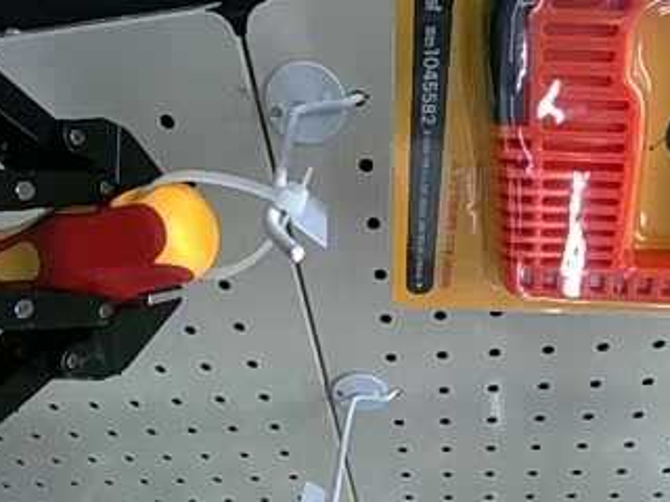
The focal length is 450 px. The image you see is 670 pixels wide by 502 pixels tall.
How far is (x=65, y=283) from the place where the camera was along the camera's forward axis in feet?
0.386

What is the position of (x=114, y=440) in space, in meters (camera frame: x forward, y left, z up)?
(0.327, 0.154, -0.133)

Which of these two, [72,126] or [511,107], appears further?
[72,126]

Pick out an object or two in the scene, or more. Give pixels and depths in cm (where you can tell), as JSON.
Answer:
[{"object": "hook", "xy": [283, 155]}, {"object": "red-and-yellow screwdriver", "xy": [103, 247], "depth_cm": 11.7}, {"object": "pegboard", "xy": [235, 419], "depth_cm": 30.2}]

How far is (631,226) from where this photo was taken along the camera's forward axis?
106mm

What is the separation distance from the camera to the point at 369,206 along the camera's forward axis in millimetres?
209

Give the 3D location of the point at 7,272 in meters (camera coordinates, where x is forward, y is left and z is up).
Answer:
(0.117, 0.081, -0.005)

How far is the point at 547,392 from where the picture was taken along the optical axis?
0.261 meters

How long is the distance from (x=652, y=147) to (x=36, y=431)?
15.51 inches

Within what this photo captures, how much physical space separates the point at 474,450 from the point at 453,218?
0.235m

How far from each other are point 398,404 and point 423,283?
6.63 inches

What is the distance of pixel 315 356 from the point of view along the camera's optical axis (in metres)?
0.265

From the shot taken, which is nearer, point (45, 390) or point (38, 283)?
point (38, 283)

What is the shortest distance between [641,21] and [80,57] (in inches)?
7.77

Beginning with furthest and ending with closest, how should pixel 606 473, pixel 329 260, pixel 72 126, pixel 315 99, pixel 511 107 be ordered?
pixel 606 473
pixel 329 260
pixel 315 99
pixel 72 126
pixel 511 107

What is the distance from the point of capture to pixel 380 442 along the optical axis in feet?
0.987

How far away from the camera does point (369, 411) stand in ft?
0.934

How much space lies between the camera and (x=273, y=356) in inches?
10.56
